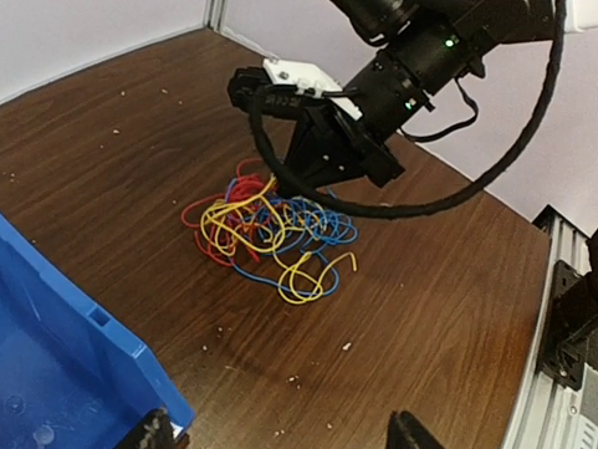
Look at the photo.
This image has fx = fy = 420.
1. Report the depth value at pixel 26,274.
Roughly 22.5 cm.
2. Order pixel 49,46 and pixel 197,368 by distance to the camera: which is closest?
Pretty sure it's pixel 197,368.
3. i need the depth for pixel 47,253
Approximately 33.6 cm.
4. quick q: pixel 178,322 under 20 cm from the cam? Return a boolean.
False
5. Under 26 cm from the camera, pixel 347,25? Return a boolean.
False
